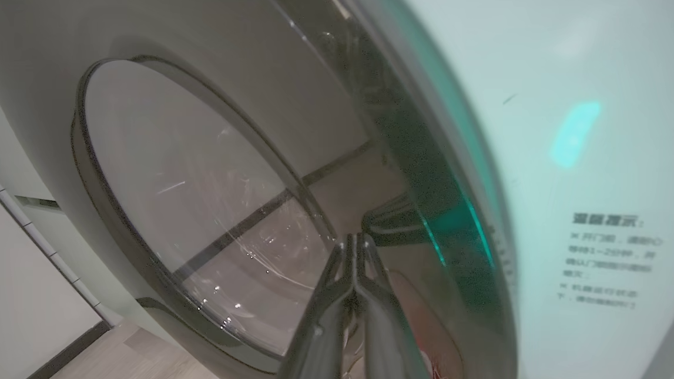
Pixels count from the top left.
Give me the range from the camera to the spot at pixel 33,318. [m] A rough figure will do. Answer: ~1.13 metres
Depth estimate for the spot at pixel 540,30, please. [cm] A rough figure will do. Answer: ~10 centimetres
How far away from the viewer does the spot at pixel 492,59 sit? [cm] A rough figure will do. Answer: ~11 centimetres
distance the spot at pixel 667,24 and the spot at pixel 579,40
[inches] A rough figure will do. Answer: ~1 inch
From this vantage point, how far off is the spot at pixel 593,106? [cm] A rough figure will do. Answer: ~10 centimetres
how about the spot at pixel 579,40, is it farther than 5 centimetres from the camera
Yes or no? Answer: yes
